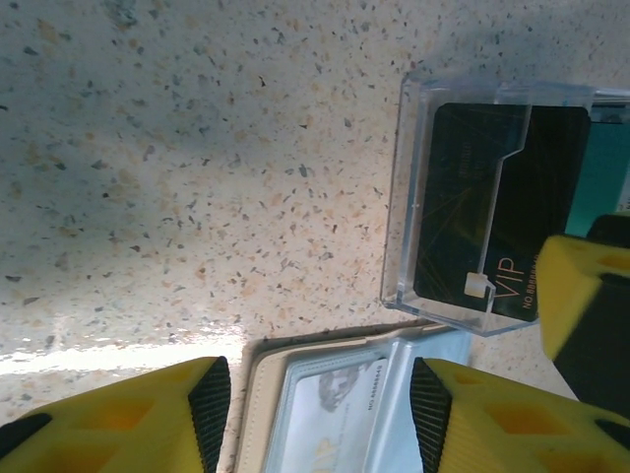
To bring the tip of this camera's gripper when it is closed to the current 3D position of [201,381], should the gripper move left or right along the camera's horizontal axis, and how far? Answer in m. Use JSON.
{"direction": "left", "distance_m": 0.024}

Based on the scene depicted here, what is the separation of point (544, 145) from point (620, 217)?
0.128 feet

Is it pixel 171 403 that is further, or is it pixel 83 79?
pixel 83 79

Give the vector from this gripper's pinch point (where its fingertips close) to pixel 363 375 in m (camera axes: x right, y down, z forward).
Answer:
(0.022, 0.032, 0.088)

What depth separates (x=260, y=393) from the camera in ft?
0.507

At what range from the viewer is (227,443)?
0.523ft

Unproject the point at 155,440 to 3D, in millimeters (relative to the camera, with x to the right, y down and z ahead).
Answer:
(-24, 30, 56)

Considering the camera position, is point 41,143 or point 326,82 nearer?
point 41,143

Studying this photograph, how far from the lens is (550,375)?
35.8cm

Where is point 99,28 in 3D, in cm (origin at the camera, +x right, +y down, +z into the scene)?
(-5.5, -5.3, 9.7)

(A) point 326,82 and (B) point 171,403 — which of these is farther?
(A) point 326,82

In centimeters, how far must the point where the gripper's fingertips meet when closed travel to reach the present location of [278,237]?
6.4

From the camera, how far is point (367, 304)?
0.185 meters

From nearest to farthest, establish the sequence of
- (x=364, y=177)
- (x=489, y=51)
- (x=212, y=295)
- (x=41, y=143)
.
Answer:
(x=41, y=143), (x=212, y=295), (x=364, y=177), (x=489, y=51)

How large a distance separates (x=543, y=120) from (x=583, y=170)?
42 millimetres

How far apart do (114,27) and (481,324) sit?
0.573 feet

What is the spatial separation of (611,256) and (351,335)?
0.109 meters

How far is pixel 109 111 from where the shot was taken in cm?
10.4

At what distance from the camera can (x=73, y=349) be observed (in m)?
0.115

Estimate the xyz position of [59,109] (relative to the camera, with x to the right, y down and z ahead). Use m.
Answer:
(-0.066, -0.032, 0.097)

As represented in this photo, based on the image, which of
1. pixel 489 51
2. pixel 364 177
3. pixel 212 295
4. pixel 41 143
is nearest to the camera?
pixel 41 143

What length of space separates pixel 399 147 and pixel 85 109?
4.67 inches

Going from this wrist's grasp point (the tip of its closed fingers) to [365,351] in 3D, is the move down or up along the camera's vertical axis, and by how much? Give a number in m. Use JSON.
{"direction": "down", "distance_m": 0.019}

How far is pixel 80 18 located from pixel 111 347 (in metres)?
0.094

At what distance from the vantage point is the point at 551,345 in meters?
0.121

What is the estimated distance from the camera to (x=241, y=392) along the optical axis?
156 millimetres

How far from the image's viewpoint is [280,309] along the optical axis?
15.5 centimetres
